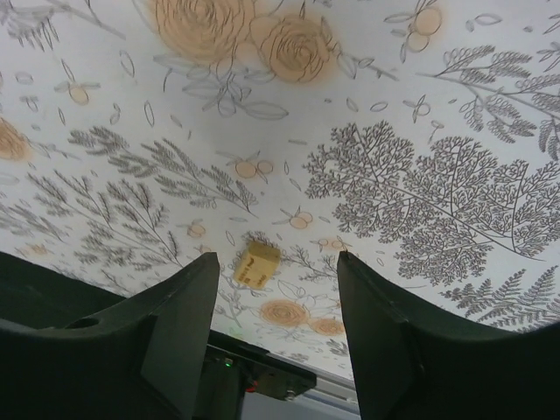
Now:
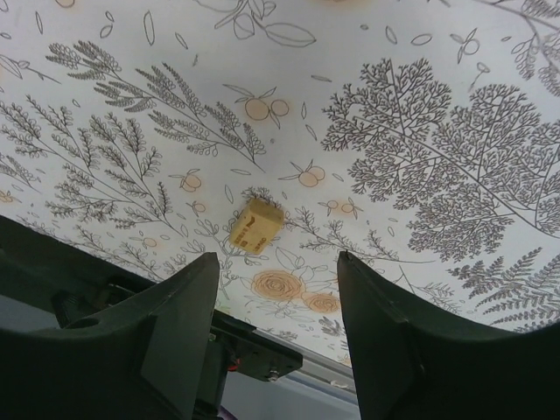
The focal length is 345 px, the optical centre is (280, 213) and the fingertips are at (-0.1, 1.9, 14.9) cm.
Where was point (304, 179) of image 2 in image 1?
[295, 223]
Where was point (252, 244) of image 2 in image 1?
[254, 280]
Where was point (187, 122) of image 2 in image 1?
[188, 182]
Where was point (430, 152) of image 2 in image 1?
[404, 194]
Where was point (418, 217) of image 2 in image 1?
[403, 248]
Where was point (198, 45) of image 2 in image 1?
[190, 124]
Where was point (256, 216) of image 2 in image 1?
[255, 257]
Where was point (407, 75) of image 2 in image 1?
[371, 134]
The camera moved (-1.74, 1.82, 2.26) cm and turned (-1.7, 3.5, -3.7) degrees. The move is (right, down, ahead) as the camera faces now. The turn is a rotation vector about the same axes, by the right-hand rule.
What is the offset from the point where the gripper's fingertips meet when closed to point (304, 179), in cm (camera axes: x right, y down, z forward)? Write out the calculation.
Same point in image 1: (295, 223)
Lens distortion: small
With the camera's turn undone = (295, 223) rotated by (1.7, -3.5, 3.7) degrees = (274, 213)
Shift in y = 213 - 179 = 34 px
Pixels from centre = 213 - 213 = 0 px
Depth = (focal length * move down - pixels from centre * move ahead) / shift = (345 * 1.82 - 0 * 2.26) / 34 = (627.9 - 0) / 34 = 627.9 / 34 = 18.5 cm
Right of the camera = (x - centre x) * depth / focal length = (304 - 280) * 18.5 / 345 = 1.3 cm
Down from the camera = (y - centre y) * depth / focal length = (179 - 213) * 18.5 / 345 = -1.8 cm
Offset = (right, down, depth) - fingertips = (1.3, -1.8, 18.5) - (-0.1, 1.9, 14.9) = (1.4, -3.7, 3.6) cm
Would closing now pinch that exact spot? no
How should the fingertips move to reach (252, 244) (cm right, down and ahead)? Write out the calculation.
Same point in image 1: (254, 280)
Lens distortion: small
With the camera's turn undone = (254, 280) rotated by (1.7, -3.5, 3.7) degrees = (229, 267)
Shift in x = 229 - 252 = -23 px
Pixels from centre = 229 - 280 = -51 px
Depth = (focal length * move right - pixels from centre * move ahead) / shift = (345 * (-1.74) - (-51) * 2.26) / (-23) = (-600.3 - (-115.26)) / (-23) = -485.04 / (-23) = 21.1 cm
Right of the camera = (x - centre x) * depth / focal length = (252 - 280) * 21.1 / 345 = -1.7 cm
Down from the camera = (y - centre y) * depth / focal length = (244 - 213) * 21.1 / 345 = 1.9 cm
Offset = (right, down, depth) - fingertips = (-1.7, 1.9, 21.1) - (-0.1, 1.9, 14.9) = (-1.6, 0.0, 6.2) cm
Would closing now pinch that exact spot? no
